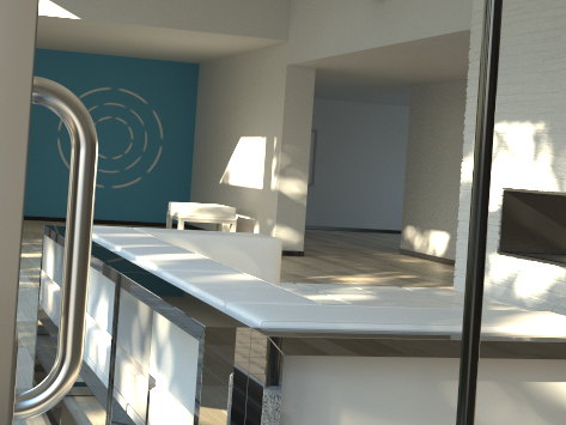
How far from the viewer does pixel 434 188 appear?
1177 centimetres

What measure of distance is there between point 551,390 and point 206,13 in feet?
28.9

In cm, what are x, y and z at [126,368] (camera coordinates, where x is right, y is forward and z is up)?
(-38, 255, -37)

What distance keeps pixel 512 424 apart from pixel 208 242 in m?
2.00

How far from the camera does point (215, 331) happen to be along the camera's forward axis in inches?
72.4

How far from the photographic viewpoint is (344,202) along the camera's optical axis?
16.1m

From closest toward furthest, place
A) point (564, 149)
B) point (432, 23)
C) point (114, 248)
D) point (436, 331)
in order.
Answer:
point (436, 331)
point (114, 248)
point (564, 149)
point (432, 23)

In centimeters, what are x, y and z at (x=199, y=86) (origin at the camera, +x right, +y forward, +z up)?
(-111, 1398, 167)

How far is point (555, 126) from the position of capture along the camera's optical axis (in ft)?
20.0

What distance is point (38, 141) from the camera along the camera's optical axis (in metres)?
13.4

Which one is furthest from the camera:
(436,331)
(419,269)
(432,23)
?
(419,269)

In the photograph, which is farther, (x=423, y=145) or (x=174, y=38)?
(x=423, y=145)

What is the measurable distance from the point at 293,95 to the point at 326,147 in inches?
199

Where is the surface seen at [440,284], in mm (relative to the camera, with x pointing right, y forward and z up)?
(1350, 9257, -611)

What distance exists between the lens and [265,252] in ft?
13.0

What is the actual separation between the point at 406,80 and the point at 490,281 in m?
5.46

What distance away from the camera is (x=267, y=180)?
11.2 metres

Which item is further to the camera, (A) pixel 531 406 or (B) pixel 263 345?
(A) pixel 531 406

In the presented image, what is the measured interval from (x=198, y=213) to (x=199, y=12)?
2112 millimetres

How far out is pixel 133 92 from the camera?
1376 centimetres

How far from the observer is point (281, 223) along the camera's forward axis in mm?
10913

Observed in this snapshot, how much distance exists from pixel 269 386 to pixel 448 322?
1.40 ft
